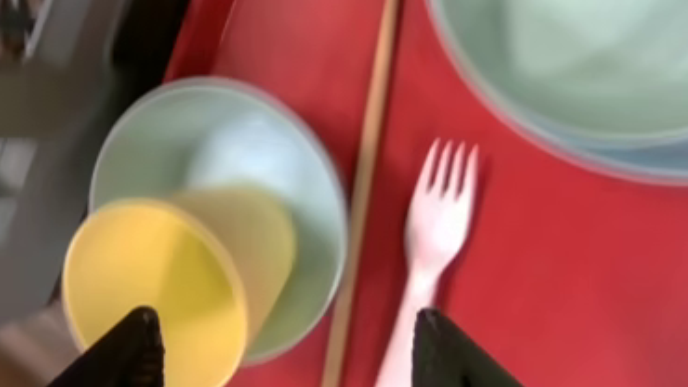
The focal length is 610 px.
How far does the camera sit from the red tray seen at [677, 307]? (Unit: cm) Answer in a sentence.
Seen from the camera, the red tray lies at a depth of 23.5 centimeters.
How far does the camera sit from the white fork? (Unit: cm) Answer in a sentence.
Seen from the camera, the white fork lies at a depth of 26.0 centimeters.
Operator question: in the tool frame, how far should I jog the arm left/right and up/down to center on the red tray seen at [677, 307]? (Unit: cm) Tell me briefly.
The gripper should go 15.3 centimeters right and 9.6 centimeters down.
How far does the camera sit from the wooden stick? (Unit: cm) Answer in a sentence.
Seen from the camera, the wooden stick lies at a depth of 26.2 centimeters.
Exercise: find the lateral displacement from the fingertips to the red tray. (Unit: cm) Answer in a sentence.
Seen from the wrist camera, the red tray is offset from the fingertips by 15.3 centimeters right.
